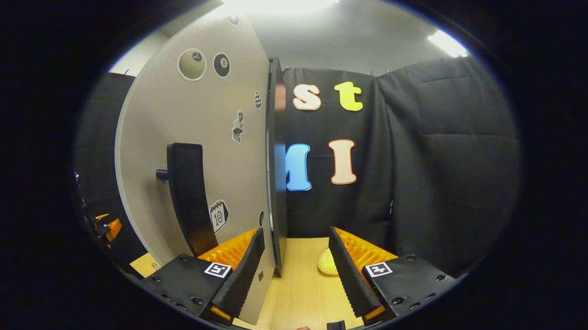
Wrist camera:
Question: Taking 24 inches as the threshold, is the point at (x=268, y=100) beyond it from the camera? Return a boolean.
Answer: false

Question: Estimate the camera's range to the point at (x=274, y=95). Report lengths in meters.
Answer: 0.375 meters

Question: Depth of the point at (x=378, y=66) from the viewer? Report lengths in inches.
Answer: 37.3 inches

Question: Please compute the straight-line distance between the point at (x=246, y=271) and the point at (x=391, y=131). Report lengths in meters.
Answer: 1.123 meters

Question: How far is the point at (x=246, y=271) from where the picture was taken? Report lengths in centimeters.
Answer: 7.5 centimeters

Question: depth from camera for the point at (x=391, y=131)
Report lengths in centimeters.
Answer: 86.1 centimeters

